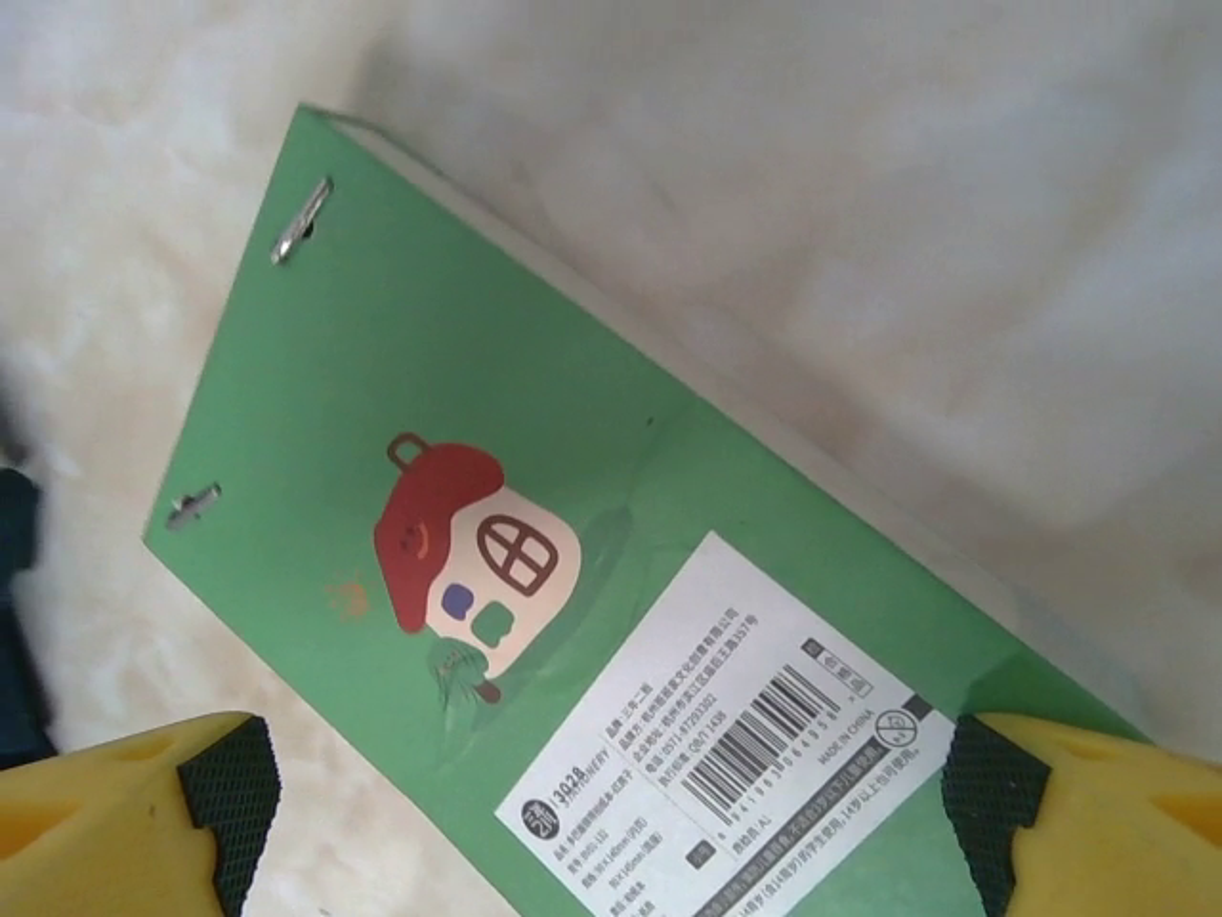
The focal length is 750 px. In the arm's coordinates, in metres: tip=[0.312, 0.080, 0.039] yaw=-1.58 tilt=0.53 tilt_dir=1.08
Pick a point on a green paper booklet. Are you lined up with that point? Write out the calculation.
Green paper booklet: pixel (575, 480)
Where the gripper would land: (664, 696)
Gap right in the picture ≈ -0.014 m
Gap up in the picture ≈ 0.030 m
Picture right, in the arm's axes = (cos(yaw), sin(yaw)) = (cos(-1.58), sin(-1.58)) = (-0.009, -1.000)
Picture up, in the arm's axes = (-sin(yaw), cos(yaw)) = (1.000, -0.009)
Move = gap right * picture right + gap up * picture up = -0.014 * (-0.009, -1.000) + 0.030 * (1.000, -0.009) = (0.030, 0.014) m
Goal = tip + move = (0.312, 0.080) + (0.030, 0.014) = (0.342, 0.094) m
Length of the move = sqrt(0.030^2 + 0.014^2) = 0.033 m
Lined up (within 0.02 m)? 0.033 >= 0.02, so no
